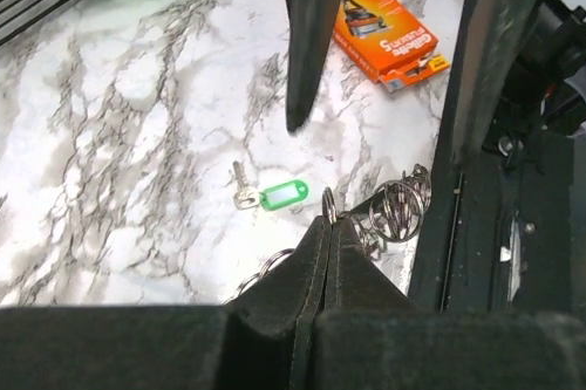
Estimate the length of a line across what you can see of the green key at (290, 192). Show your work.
Physical size ≈ 4.7 cm
Edge pixels: (262, 202), (307, 187)
Apparent size = √((307 − 262)² + (202 − 187)²) = 47 px
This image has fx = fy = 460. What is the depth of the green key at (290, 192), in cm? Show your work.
Depth = focal length × physical size ÷ apparent size = 460 × 4.7 ÷ 47 = 46.0 cm
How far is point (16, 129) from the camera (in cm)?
44.2
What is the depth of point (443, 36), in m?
0.605
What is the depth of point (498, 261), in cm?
46.0
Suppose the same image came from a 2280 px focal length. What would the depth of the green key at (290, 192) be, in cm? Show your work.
Depth = focal length × physical size ÷ apparent size = 2280 × 4.7 ÷ 47 = 228.0 cm
